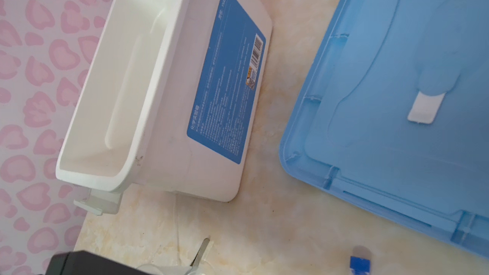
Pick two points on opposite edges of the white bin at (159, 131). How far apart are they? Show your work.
Physical span ≈ 26.6 cm
Edge pixels: (93, 60), (258, 95)
Apparent span = √((258 − 93)² + (95 − 60)²) = 169 px
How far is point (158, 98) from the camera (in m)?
0.223
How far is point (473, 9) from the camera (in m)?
0.222
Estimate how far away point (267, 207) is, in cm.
31.2
